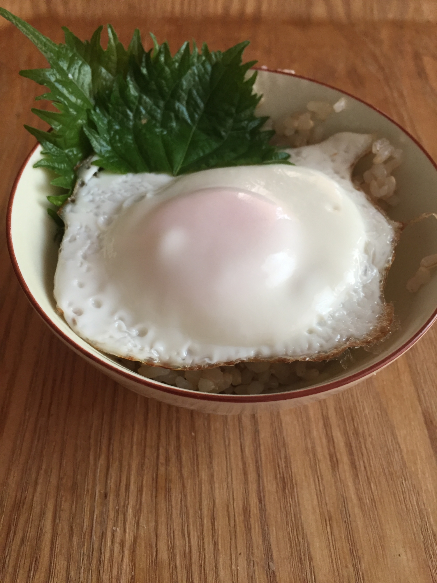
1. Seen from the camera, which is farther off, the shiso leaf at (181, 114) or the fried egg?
The shiso leaf
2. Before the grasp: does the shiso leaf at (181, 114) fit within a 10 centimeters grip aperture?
Yes
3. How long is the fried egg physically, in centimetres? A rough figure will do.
10 centimeters
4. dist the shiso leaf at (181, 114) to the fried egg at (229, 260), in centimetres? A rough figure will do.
7 centimeters
